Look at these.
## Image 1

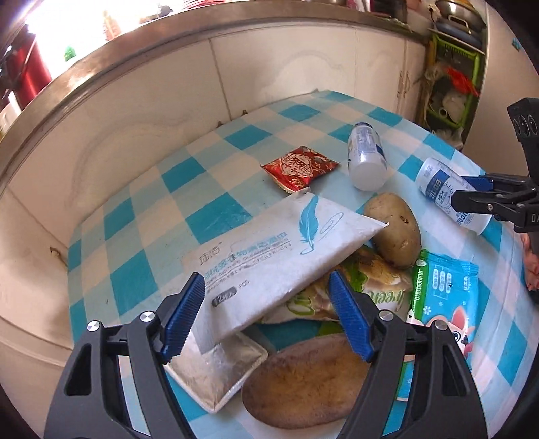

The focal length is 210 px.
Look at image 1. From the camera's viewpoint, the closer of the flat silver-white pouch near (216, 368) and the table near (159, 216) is the flat silver-white pouch.
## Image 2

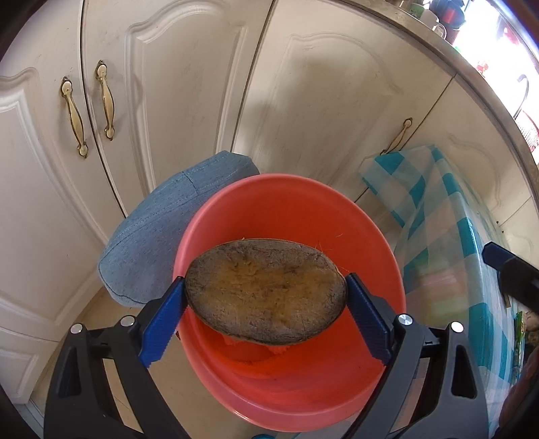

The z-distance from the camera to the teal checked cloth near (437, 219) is 8.2 inches.
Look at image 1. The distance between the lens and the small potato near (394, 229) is 5.7 inches.
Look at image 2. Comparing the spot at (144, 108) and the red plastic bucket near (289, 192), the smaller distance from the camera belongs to the red plastic bucket near (289, 192).
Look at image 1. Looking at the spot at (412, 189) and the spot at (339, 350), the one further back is the spot at (412, 189).
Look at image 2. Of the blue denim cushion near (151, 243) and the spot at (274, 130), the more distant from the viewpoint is the spot at (274, 130).
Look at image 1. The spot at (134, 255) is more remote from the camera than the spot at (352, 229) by 2.6 inches.
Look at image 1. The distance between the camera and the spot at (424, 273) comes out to 5.1 inches.
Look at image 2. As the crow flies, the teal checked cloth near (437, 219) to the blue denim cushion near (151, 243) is 13.7 inches.
